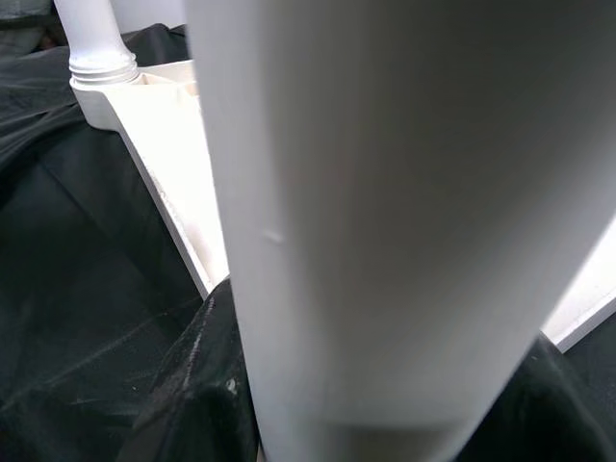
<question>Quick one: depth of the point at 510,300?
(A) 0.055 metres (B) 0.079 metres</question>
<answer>(A)</answer>
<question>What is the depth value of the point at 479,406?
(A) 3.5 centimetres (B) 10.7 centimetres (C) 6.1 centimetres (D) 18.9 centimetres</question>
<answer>(C)</answer>
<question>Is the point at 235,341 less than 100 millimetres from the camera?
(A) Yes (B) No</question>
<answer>(A)</answer>
